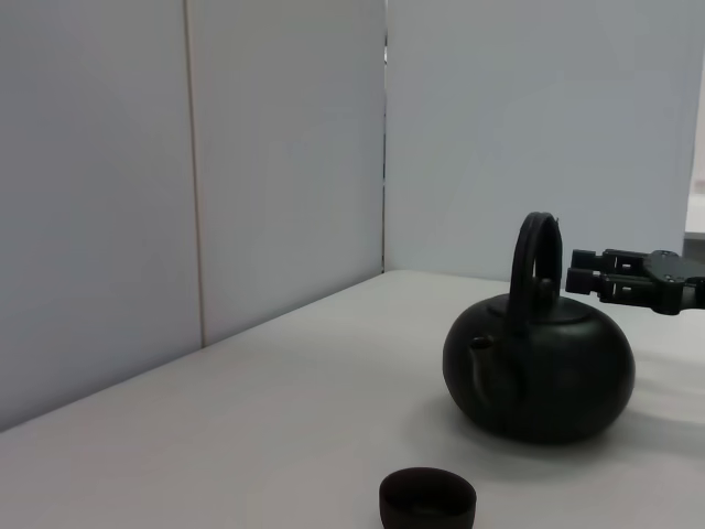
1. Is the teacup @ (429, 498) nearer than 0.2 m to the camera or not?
No
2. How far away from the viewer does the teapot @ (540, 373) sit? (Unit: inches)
Roughly 17.3 in
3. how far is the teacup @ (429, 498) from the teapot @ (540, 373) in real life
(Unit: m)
Roughly 0.112 m
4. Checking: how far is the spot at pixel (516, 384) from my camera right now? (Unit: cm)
Roughly 43.9 cm
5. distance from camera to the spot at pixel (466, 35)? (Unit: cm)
Roughly 90.1 cm
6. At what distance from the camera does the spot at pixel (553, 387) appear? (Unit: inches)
Roughly 17.2 in
